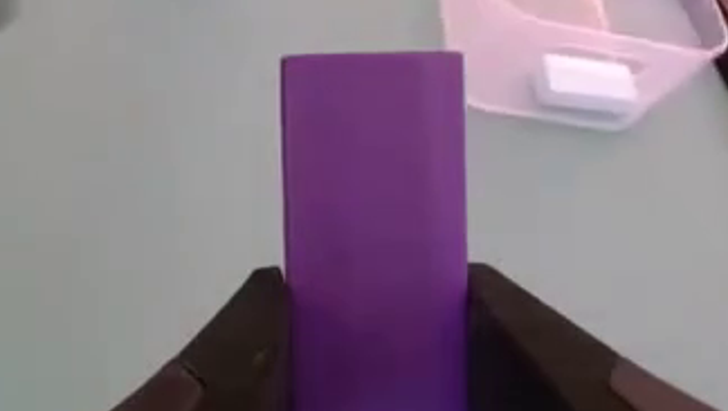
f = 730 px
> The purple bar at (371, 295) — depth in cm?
9.8 cm
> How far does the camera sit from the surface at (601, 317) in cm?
39.5 cm
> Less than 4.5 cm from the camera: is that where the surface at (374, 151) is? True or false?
false
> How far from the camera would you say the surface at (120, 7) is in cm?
41.8 cm
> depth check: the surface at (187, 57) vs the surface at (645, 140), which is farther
the surface at (645, 140)
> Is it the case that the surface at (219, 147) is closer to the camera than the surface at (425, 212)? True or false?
false
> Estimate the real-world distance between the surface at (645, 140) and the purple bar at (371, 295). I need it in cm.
41.9 cm
